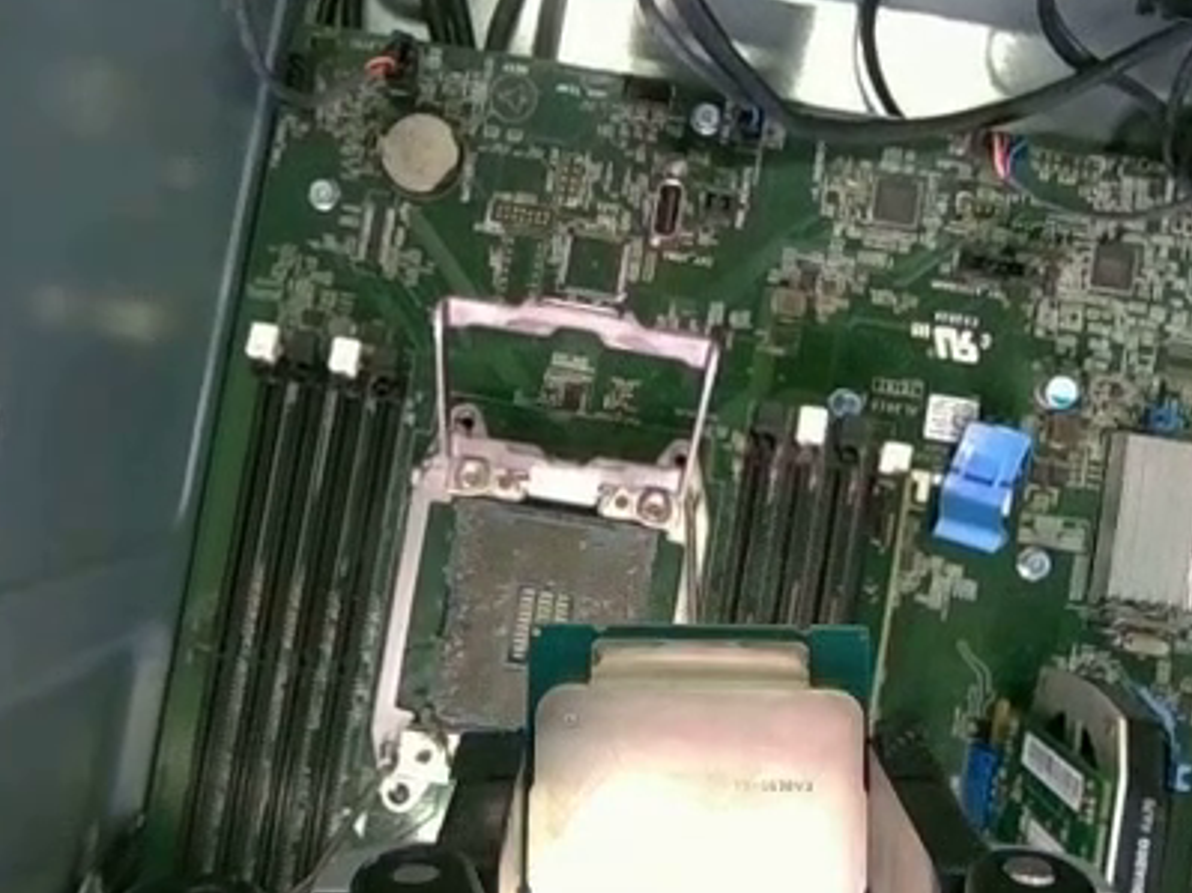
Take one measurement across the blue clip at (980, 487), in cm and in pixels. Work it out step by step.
Physical size ~ 3.1 cm
Opposite edges: (965, 545), (998, 424)
Size in the image = sqrt((998 - 965)**2 + (545 - 424)**2) = 125 px
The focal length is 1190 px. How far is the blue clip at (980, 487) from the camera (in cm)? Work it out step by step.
Distance = focal length * physical size / size in the image = 1190 * 3.1 / 125 = 29.5 cm
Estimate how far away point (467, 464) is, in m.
0.297
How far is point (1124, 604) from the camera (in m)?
0.295
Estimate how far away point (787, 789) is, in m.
0.148
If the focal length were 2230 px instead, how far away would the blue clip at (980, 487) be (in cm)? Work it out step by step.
Distance = focal length * physical size / size in the image = 2230 * 3.1 / 125 = 55.3 cm
